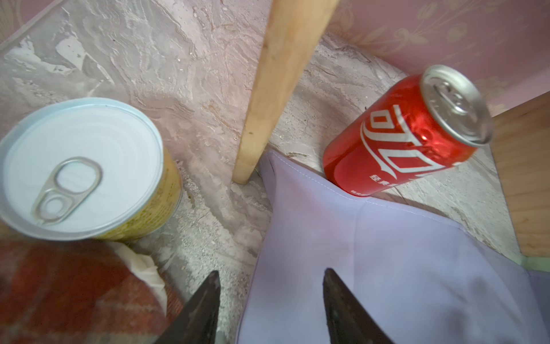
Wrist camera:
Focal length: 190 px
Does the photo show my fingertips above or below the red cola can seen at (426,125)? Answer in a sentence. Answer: The fingertips appear below the red cola can seen at (426,125) in the photo.
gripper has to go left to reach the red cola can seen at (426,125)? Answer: No.
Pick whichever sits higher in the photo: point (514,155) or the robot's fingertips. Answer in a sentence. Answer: In the photo, point (514,155) appears higher than the robot's fingertips.
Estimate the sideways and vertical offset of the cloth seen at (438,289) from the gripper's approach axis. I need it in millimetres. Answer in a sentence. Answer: The alignment correction needed for the cloth seen at (438,289) in gripper coordinates is 175mm right and 111mm down.
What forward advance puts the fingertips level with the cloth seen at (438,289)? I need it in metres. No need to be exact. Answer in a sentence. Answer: The approach depth from the fingertips to the cloth seen at (438,289) is about 0.07m.
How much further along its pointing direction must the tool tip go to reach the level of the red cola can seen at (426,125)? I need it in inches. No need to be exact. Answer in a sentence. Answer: Along where the gripper points, the separation between its tips and the red cola can seen at (426,125) is 2in.
